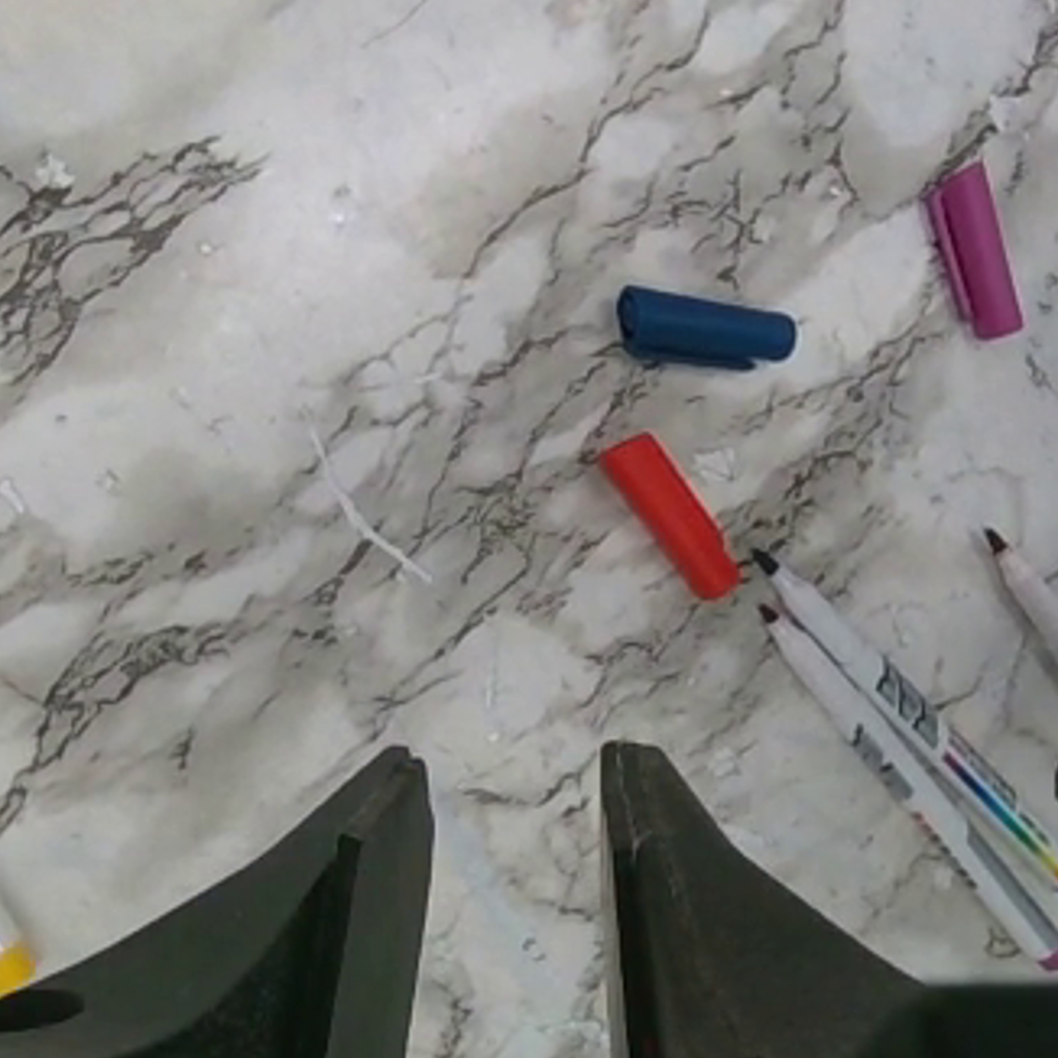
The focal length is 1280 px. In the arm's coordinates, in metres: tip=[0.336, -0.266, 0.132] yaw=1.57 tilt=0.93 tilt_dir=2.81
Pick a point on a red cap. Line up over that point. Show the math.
Red cap: pixel (637, 465)
Spot straight below the gripper: (299, 699)
Gap right in the image ~ 0.070 m
Gap up in the image ~ 0.049 m
Image right, in the arm's axes = (cos(yaw), sin(yaw)) = (cos(1.57), sin(1.57)) = (0.001, 1.000)
Image up, in the arm's axes = (-sin(yaw), cos(yaw)) = (-1.000, 0.001)
Move = gap right * image right + gap up * image up = 0.070 * (0.001, 1.000) + 0.049 * (-1.000, 0.001) = (-0.049, 0.070) m
Target = tip + move = (0.336, -0.266) + (-0.049, 0.070) = (0.287, -0.196) m
Distance to move = sqrt((-0.049)**2 + 0.070**2) = 0.085 m
Lined up before the move (within 0.02 m)? 0.085 >= 0.02, so no
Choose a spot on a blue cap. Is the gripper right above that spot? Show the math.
Blue cap: pixel (673, 329)
Spot straight below the gripper: (299, 699)
Gap right in the image ~ 0.077 m
Gap up in the image ~ 0.078 m
Image right, in the arm's axes = (cos(yaw), sin(yaw)) = (cos(1.57), sin(1.57)) = (0.001, 1.000)
Image up, in the arm's axes = (-sin(yaw), cos(yaw)) = (-1.000, 0.001)
Move = gap right * image right + gap up * image up = 0.077 * (0.001, 1.000) + 0.078 * (-1.000, 0.001) = (-0.078, 0.077) m
Target = tip + move = (0.336, -0.266) + (-0.078, 0.077) = (0.258, -0.189) m
Distance to move = sqrt((-0.078)**2 + 0.077**2) = 0.110 m
Lined up (within 0.02 m)? 0.110 >= 0.02, so no
